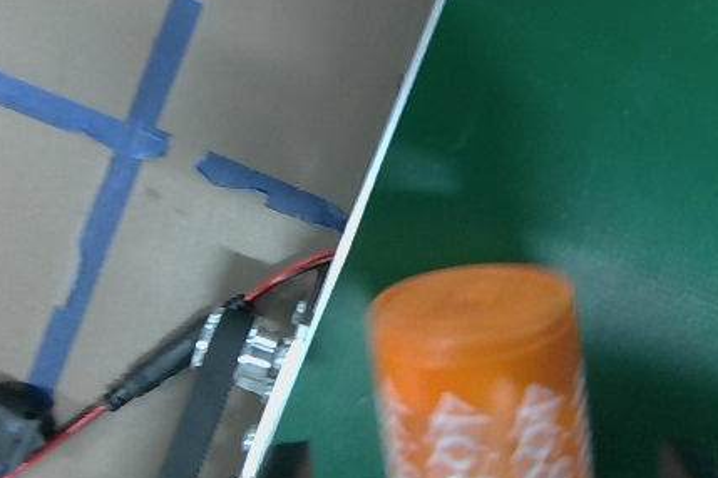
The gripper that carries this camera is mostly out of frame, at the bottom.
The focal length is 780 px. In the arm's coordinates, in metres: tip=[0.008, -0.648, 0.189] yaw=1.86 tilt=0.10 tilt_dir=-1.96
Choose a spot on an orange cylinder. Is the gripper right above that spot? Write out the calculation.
Orange cylinder: pixel (486, 428)
Going straight down, the gripper lands at: (481, 472)
Gap right in the image ≈ 0.001 m
Gap up in the image ≈ 0.009 m
Image right, in the arm's axes = (cos(yaw), sin(yaw)) = (cos(1.86), sin(1.86)) = (-0.285, 0.958)
Image up, in the arm's axes = (-sin(yaw), cos(yaw)) = (-0.958, -0.285)
Move = gap right · image right + gap up · image up = 0.001 · (-0.285, 0.958) + 0.009 · (-0.958, -0.285) = (-0.009, -0.002) m
Goal = tip + move = (0.008, -0.648) + (-0.009, -0.002) = (-0.001, -0.650) m
Length of the move = √((-0.009)² + (-0.002)²) = 0.009 m
Lined up (within 0.02 m)? 0.009 < 0.02, so yes
